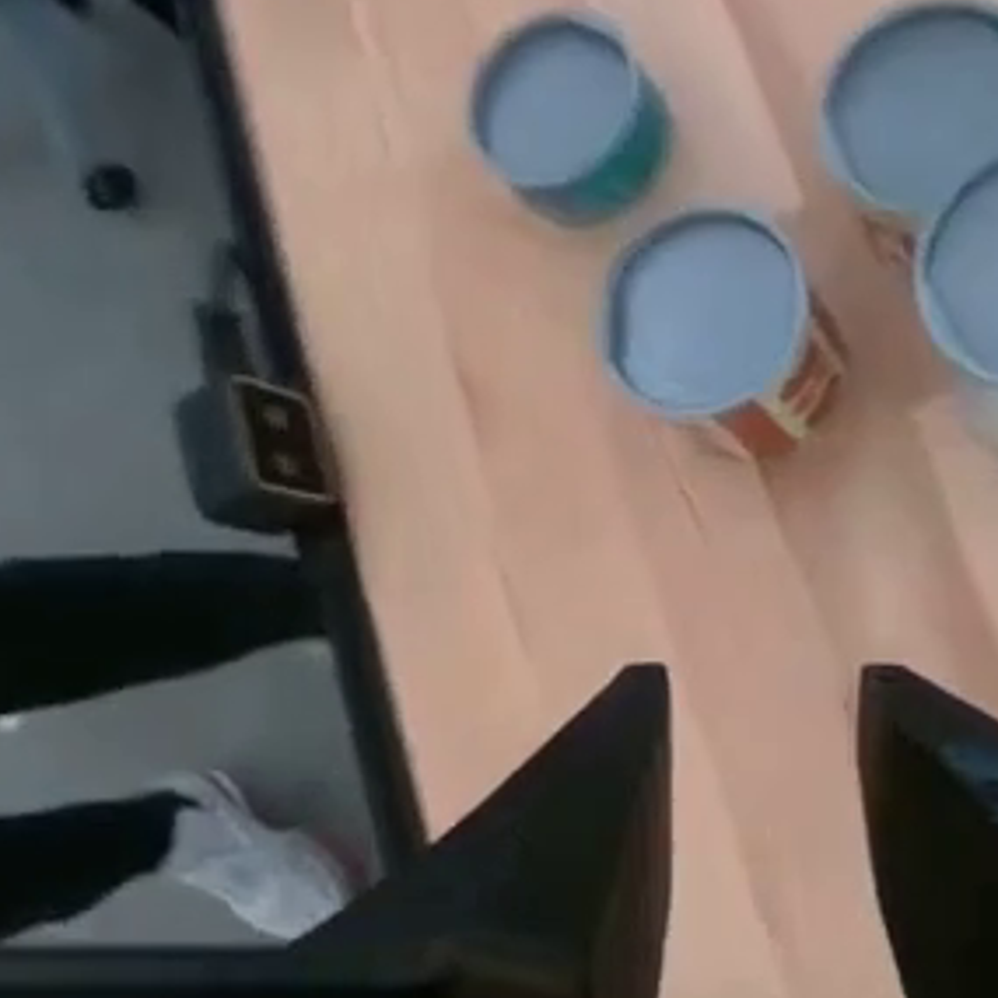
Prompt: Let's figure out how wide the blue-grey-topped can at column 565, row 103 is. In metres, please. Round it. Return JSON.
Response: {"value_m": 0.06}

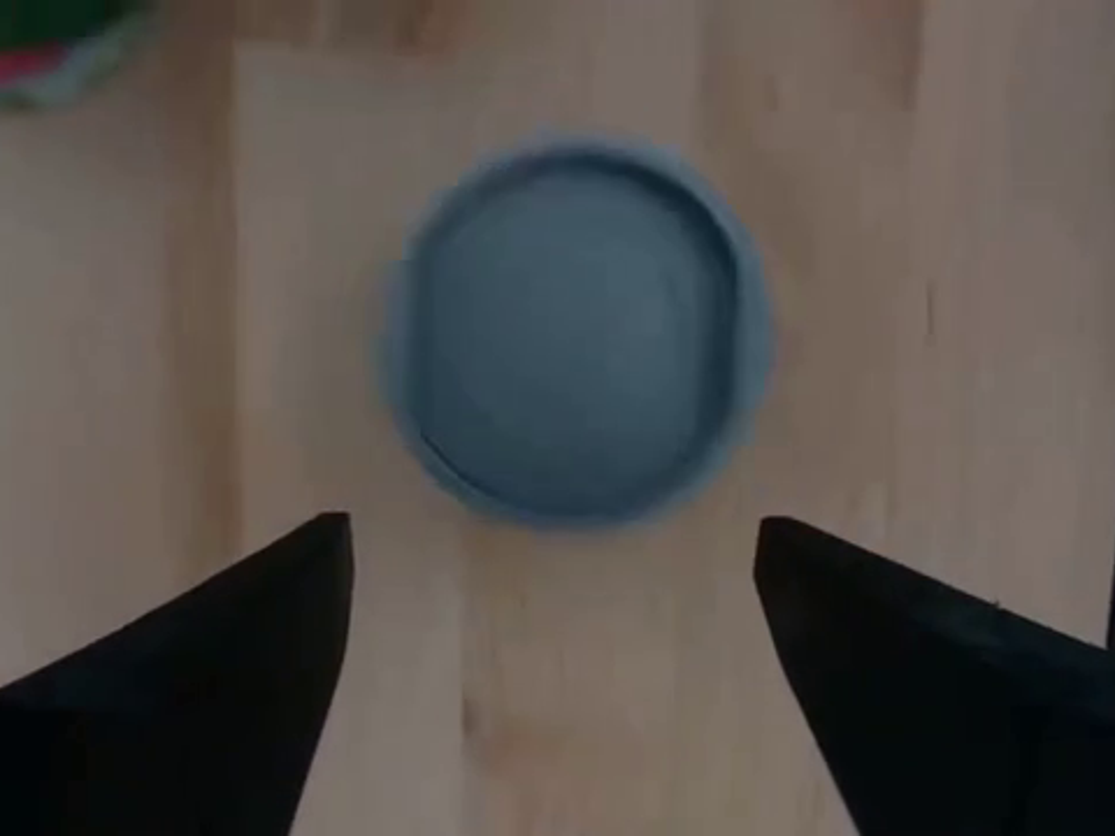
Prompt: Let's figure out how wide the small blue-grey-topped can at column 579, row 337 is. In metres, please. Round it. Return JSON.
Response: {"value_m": 0.06}

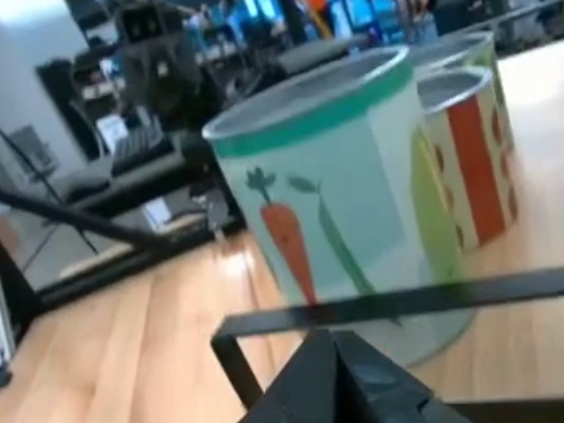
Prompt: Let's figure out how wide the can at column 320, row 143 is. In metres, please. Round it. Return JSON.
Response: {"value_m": 0.06}

